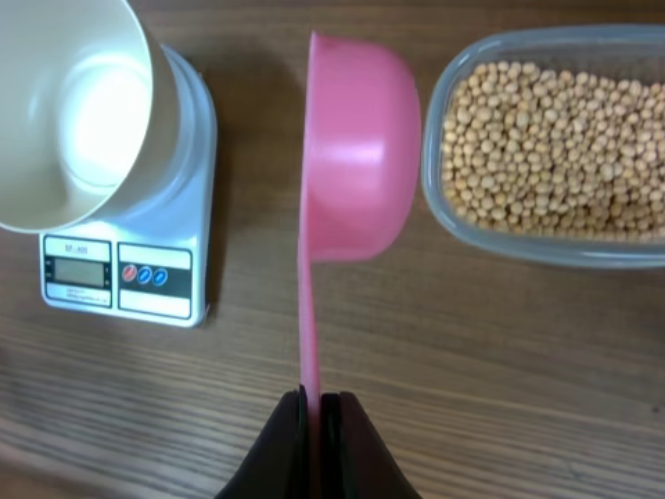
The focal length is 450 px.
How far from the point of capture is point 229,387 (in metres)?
0.352

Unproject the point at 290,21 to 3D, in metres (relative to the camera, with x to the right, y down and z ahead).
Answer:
(-0.032, -0.175, 0.342)

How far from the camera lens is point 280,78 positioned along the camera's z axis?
0.343 m

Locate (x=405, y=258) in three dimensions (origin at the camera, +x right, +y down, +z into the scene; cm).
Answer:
(5.2, 0.6, 32.2)

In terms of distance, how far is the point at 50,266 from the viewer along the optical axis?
369 millimetres

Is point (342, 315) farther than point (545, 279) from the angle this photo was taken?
Yes

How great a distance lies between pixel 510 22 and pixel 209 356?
32.9cm

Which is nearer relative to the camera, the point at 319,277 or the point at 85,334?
the point at 319,277

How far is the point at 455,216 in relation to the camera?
0.245 meters

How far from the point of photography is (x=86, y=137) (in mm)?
337

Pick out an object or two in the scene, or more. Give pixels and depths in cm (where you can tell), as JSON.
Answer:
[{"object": "pink scoop", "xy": [359, 139], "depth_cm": 10.9}, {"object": "clear tub", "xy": [571, 255]}]

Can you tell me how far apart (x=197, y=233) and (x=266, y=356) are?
0.108 metres

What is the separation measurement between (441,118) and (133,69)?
0.228 m

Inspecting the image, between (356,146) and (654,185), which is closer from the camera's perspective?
(356,146)

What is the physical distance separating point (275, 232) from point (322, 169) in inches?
9.41

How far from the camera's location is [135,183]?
0.893 feet

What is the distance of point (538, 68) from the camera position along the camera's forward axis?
25.0 cm

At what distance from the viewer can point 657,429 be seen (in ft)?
0.938
